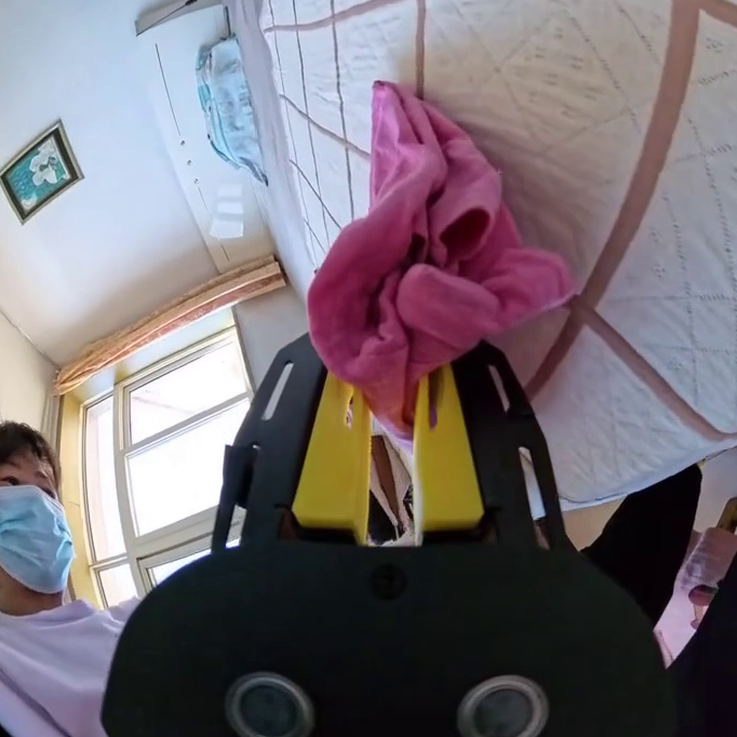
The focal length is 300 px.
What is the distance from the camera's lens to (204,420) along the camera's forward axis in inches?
81.63

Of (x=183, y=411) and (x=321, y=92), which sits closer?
(x=321, y=92)

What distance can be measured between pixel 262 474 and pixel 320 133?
54.5 centimetres

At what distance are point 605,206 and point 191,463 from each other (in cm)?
238.3

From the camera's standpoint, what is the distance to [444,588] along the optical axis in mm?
44

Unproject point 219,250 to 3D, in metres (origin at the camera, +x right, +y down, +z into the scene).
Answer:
(-1.210, -0.931, 2.176)

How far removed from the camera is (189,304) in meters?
2.173

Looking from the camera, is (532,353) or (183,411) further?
(183,411)

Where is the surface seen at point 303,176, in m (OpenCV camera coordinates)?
(-0.167, -0.461, 0.641)

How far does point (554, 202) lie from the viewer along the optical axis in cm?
13.5

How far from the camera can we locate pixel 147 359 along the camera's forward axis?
2.335 m

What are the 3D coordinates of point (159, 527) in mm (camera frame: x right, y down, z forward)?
(-1380, 1035, 1567)

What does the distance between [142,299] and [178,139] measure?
1.327 meters

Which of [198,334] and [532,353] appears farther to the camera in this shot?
[198,334]

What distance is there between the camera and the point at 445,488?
0.217ft

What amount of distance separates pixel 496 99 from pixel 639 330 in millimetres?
159

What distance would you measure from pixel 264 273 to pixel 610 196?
2.467m

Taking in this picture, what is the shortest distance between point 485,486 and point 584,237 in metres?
0.149

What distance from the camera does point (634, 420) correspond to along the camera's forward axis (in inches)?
5.71

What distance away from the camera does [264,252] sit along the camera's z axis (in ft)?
7.843

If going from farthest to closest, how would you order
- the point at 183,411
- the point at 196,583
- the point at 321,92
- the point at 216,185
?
the point at 183,411
the point at 216,185
the point at 321,92
the point at 196,583

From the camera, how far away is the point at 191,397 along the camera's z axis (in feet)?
7.337

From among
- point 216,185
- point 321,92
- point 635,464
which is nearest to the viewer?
point 635,464
